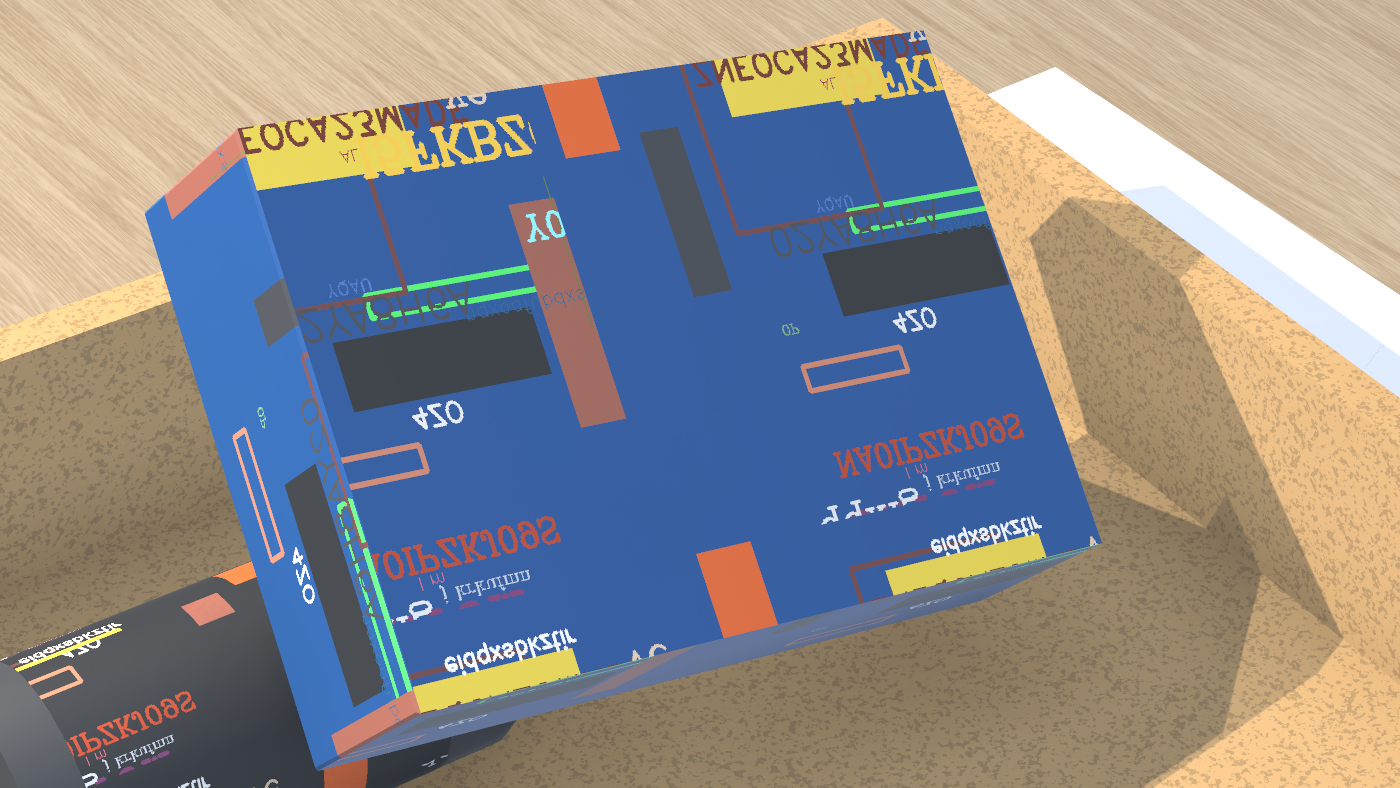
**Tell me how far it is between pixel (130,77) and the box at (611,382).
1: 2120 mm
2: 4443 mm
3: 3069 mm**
1

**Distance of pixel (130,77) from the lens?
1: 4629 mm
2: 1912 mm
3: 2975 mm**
3

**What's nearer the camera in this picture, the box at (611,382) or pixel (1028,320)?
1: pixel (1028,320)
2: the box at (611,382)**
2

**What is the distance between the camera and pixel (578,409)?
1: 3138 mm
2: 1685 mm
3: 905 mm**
3

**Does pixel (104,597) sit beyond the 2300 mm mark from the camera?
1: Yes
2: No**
2

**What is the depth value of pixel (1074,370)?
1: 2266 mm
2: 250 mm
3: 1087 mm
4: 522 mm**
3

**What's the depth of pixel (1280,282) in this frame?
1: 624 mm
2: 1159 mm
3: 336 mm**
2

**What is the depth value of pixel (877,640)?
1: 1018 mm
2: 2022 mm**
1

